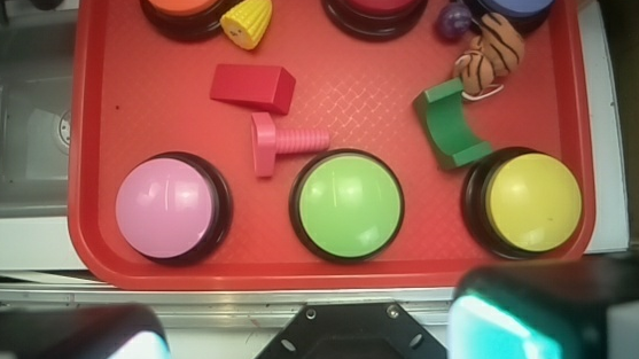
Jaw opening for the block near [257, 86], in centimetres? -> 3.2 centimetres
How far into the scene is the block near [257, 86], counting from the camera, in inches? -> 11.5 inches
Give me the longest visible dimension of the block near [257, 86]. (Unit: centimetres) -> 6.6 centimetres
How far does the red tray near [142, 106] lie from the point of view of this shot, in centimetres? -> 30.8 centimetres
